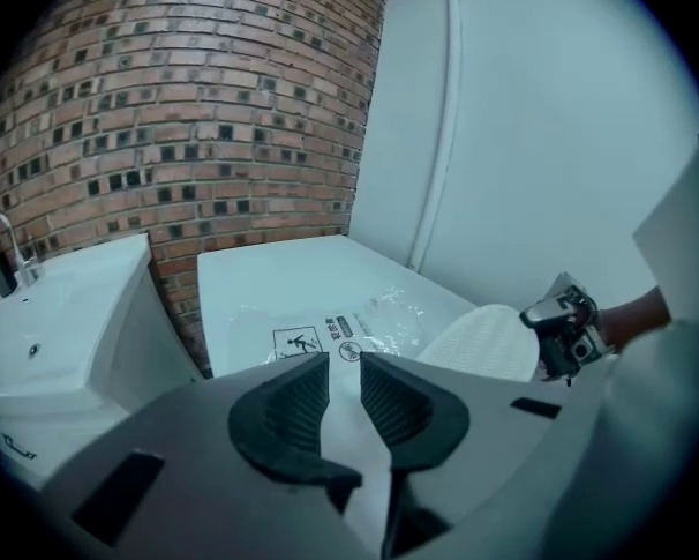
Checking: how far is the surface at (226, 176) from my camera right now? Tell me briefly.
The surface at (226, 176) sits 42.1 cm from the camera.
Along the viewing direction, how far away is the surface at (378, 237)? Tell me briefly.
From where the picture was taken, the surface at (378, 237) is about 74.9 cm away.
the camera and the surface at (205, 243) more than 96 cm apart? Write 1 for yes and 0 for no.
0
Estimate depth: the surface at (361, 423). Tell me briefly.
The camera is separated from the surface at (361, 423) by 18.0 cm.
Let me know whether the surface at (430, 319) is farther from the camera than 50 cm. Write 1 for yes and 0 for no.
0
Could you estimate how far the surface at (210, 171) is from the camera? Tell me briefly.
The range from the camera to the surface at (210, 171) is 38.1 cm.
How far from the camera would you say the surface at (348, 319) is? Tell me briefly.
The surface at (348, 319) is at a depth of 34.1 cm.
